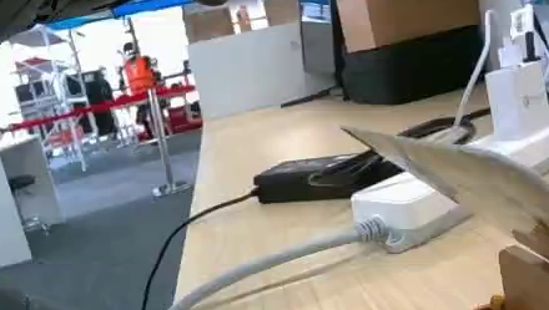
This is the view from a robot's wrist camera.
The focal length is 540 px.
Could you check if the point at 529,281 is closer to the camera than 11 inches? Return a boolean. true
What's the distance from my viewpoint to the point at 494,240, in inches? Roughly 11.1 inches.
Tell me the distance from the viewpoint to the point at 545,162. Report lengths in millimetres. 358 millimetres, roughly.
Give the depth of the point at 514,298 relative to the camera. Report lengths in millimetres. Roughly 120 millimetres.
